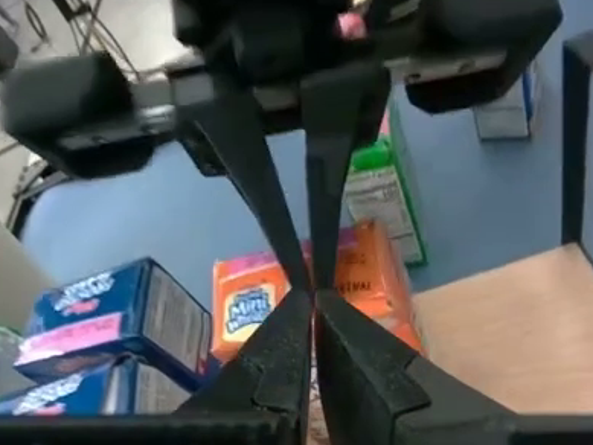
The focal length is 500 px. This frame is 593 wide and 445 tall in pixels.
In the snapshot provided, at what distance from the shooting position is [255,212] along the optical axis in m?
0.173

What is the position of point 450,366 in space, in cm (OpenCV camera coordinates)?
(8.2, 7.7, 26.9)

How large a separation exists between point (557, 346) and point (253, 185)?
0.611 ft

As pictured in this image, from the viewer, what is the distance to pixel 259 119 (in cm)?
17.5

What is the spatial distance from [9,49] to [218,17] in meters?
4.626

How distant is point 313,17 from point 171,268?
332 millimetres

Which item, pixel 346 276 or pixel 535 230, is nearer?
pixel 346 276

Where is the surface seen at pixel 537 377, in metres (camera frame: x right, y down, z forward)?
(0.119, 0.077, 0.251)

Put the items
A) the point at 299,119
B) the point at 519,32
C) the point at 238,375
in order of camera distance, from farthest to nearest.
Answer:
1. the point at 299,119
2. the point at 519,32
3. the point at 238,375

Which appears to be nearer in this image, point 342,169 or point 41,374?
point 342,169

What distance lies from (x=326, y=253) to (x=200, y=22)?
0.298 feet

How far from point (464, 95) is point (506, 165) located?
20.0cm

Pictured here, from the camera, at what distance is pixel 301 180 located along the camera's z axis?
1.551ft

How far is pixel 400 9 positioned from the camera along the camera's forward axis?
54.8 centimetres

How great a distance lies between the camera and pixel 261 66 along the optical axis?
0.169m

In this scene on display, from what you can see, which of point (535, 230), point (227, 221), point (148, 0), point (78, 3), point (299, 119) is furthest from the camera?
point (148, 0)

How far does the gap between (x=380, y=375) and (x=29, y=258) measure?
43.7cm

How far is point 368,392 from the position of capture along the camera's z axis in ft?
0.219

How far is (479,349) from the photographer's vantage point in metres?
0.269

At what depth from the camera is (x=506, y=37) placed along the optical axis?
0.534 feet

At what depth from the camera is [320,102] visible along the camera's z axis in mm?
167

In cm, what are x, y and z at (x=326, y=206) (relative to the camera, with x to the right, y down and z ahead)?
(1.0, -0.5, 17.2)

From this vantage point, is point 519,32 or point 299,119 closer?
point 519,32
